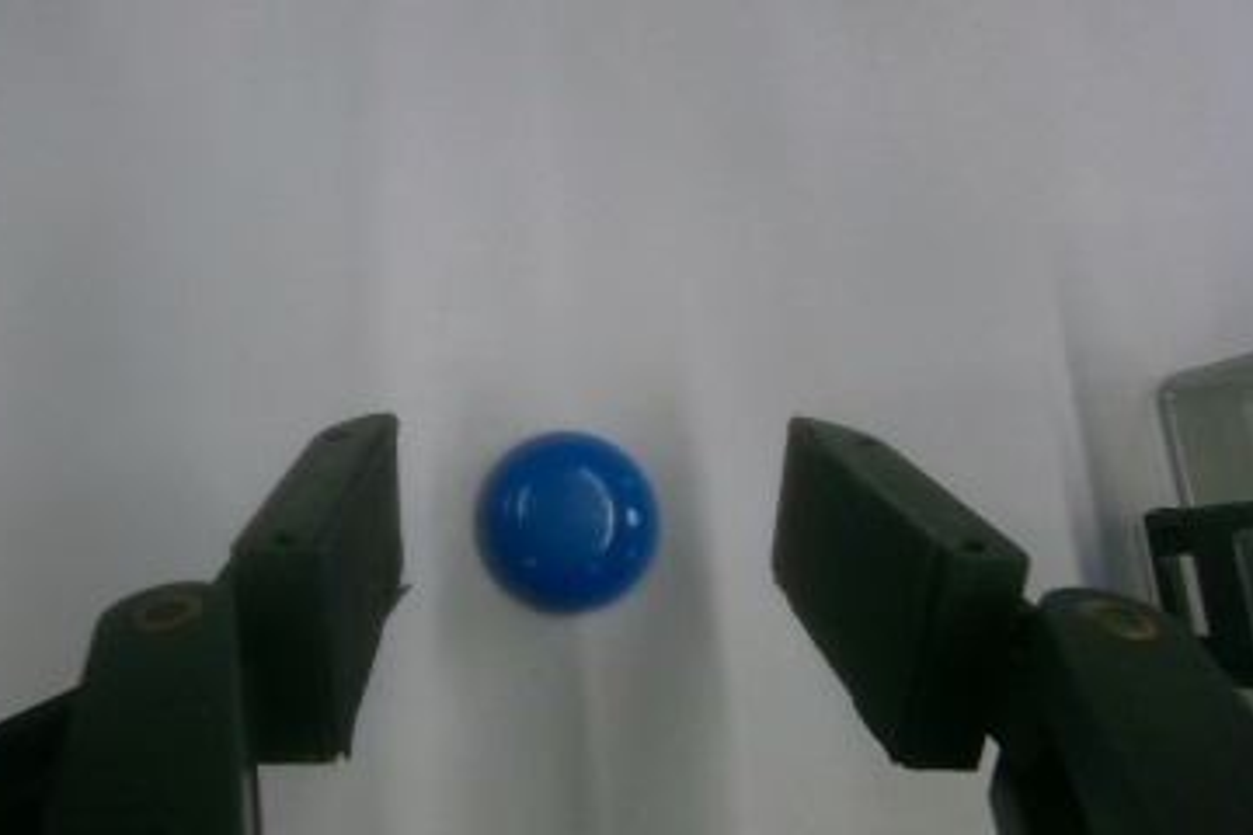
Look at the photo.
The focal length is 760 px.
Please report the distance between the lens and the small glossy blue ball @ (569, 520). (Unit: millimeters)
Approx. 122 millimeters.

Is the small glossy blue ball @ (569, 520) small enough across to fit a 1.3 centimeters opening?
No.

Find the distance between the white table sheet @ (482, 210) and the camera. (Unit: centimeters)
Approx. 13.5 centimeters.

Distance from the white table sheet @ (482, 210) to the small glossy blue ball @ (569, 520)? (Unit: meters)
Approx. 0.057 meters.

